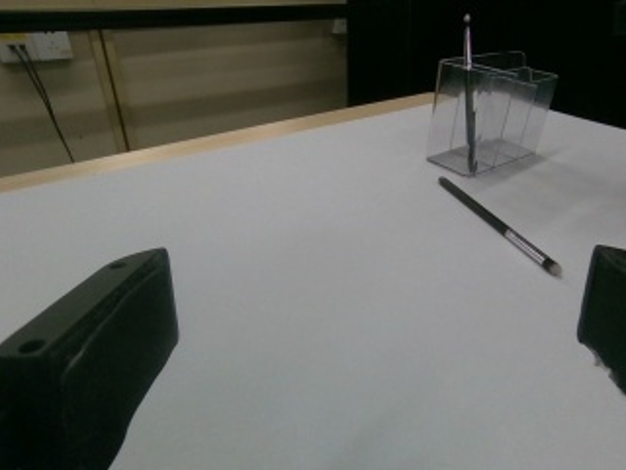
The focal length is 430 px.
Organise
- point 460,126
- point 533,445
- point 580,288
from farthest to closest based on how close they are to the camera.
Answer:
1. point 460,126
2. point 580,288
3. point 533,445

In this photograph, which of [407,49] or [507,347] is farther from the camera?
[407,49]

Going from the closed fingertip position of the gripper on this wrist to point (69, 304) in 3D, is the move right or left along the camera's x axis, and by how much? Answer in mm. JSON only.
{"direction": "left", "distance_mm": 53}

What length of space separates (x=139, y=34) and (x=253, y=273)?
1345 millimetres

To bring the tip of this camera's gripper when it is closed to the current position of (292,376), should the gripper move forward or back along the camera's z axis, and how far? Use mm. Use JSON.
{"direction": "forward", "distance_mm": 99}

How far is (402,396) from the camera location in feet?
0.659

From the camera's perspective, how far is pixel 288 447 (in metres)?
0.181

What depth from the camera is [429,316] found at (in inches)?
9.72

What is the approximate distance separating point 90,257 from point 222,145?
270 mm

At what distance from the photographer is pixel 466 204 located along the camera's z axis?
0.360 m

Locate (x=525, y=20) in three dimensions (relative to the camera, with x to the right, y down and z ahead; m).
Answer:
(0.533, -0.538, 1.032)

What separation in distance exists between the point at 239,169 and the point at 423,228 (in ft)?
0.622

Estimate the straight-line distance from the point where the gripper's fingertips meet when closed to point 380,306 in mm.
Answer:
148

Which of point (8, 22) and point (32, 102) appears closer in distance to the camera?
point (8, 22)

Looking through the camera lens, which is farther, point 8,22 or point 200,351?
point 8,22

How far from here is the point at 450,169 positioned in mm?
423

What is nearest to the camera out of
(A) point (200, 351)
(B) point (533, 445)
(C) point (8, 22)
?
(B) point (533, 445)

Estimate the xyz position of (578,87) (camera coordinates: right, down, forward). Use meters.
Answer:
(0.606, -0.338, 0.933)

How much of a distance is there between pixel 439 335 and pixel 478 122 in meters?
0.233

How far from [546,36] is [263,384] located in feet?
3.661

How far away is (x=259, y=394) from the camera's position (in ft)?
0.666

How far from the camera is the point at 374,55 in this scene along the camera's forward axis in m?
1.410

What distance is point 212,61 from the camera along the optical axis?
150.3 centimetres

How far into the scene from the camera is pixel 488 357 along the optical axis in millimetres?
221

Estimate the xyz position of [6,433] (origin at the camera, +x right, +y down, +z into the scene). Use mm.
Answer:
(-39, 25, 56)

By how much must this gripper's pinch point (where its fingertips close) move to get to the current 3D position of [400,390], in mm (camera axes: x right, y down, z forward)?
(27, 68, 91)

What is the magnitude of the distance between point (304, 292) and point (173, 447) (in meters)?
0.113
